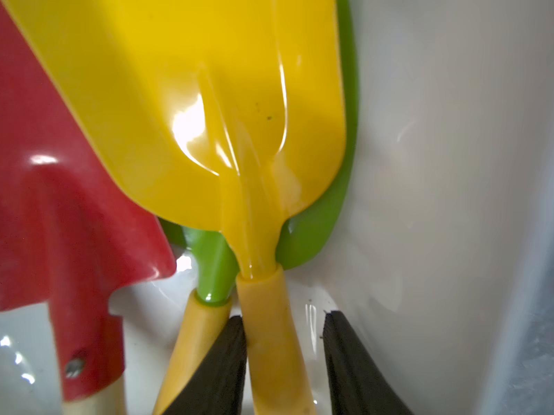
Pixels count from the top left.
What's the depth to the red shovel? (in cm)
Looks like 7.2 cm.
How much lateral travel brings the tool tip in line with the red shovel? (in cm)
Maybe 7.1 cm left.
